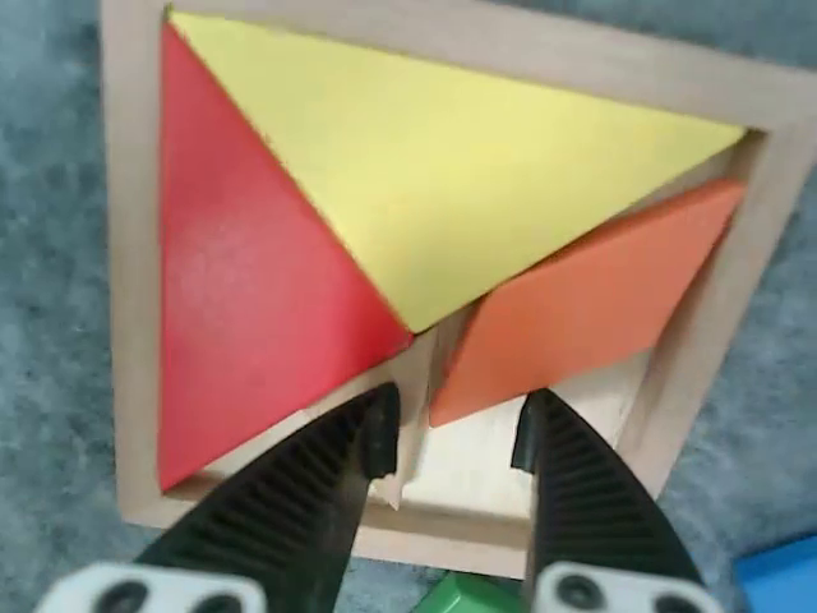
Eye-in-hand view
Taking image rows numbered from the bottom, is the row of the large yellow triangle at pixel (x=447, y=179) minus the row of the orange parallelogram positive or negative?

Positive

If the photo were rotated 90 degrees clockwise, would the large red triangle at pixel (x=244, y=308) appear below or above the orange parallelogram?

Above

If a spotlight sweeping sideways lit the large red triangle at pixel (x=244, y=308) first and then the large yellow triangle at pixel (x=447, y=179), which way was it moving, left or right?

Right

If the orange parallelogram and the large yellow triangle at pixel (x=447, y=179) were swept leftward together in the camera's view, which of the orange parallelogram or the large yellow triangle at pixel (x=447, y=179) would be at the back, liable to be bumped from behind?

The orange parallelogram

